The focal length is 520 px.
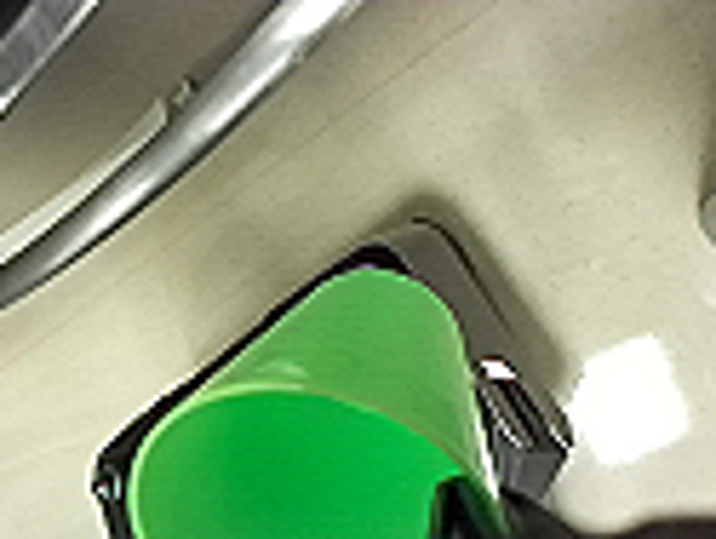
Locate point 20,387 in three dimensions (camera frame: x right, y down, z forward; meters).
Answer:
(-0.850, 0.298, 1.370)

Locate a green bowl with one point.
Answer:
(329, 415)

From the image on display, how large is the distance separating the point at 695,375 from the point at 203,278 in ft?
2.852

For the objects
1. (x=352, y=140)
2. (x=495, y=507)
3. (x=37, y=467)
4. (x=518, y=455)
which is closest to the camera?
(x=495, y=507)

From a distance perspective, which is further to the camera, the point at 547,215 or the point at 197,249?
the point at 197,249

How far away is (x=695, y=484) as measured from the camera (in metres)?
0.672

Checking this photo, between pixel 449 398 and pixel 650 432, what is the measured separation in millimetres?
695

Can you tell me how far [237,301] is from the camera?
102.4 cm

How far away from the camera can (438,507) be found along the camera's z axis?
4.43 inches

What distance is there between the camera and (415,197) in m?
0.845

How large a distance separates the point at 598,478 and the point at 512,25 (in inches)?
26.90

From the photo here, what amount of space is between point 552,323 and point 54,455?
4.053 feet

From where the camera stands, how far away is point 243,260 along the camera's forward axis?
101.2 cm

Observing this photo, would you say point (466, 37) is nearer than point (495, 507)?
No

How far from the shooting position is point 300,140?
3.085 feet

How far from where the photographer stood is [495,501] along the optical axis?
11.1 centimetres

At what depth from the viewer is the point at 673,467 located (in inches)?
26.92

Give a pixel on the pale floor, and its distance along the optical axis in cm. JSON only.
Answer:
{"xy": [558, 174], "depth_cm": 74.0}

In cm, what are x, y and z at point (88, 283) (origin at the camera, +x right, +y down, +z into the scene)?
(-61.2, 3.3, 122.9)
